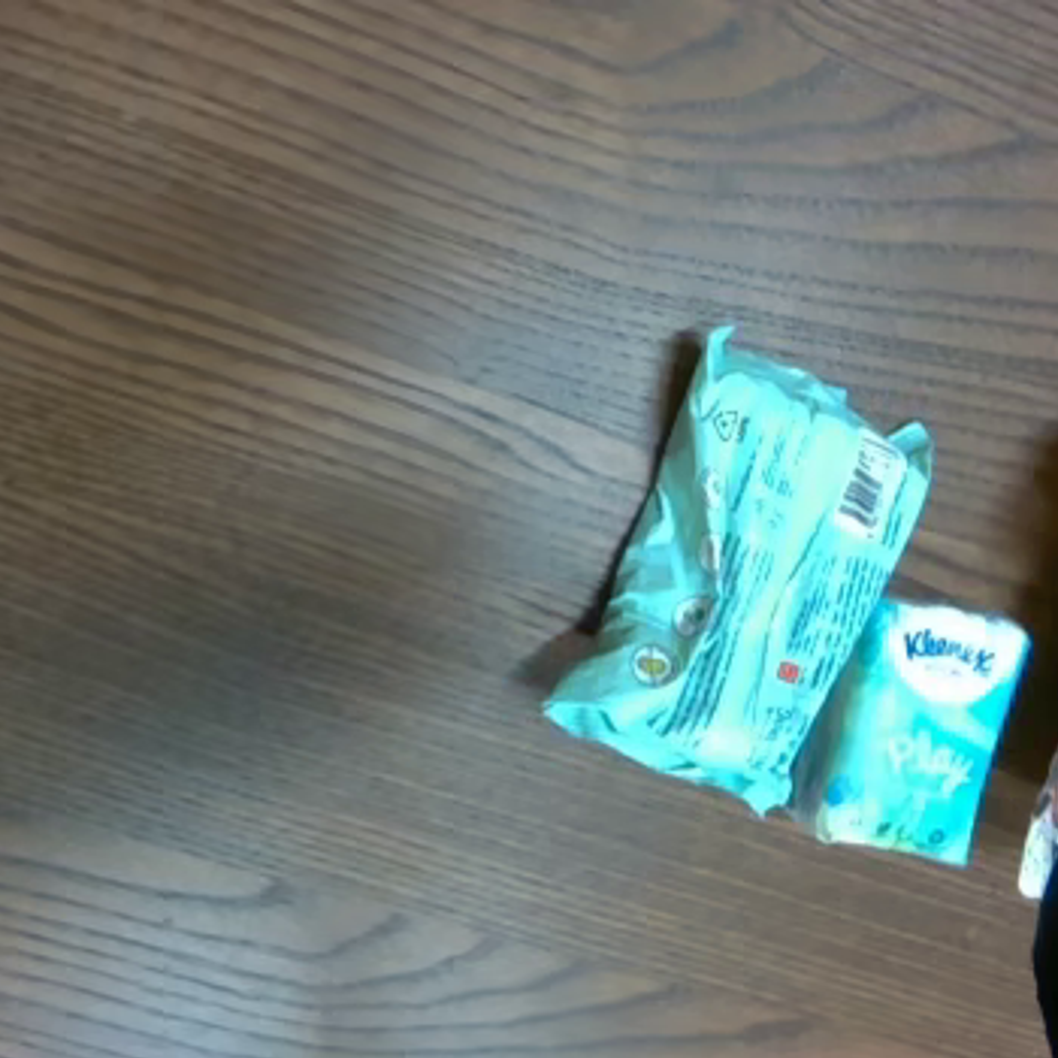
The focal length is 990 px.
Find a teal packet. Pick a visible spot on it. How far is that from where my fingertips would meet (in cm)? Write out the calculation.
Where the fingertips would meet: pixel (449, 895), depth: about 9.5 cm
Teal packet: pixel (787, 500), depth: about 27.2 cm
Forward = object depth - fingertip depth = 27.2 - 9.5 = 17.7 cm
Right of the fingertips: about 9.2 cm
Down from the fingertips: about -4.7 cm
Total distance = sqrt(forward^2 + right^2 + down^2) = sqrt(17.7^2 + 9.2^2 + (-4.7)^2) = 20.5 cm
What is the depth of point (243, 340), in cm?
27.9
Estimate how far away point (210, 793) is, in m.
0.298
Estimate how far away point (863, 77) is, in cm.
28.2
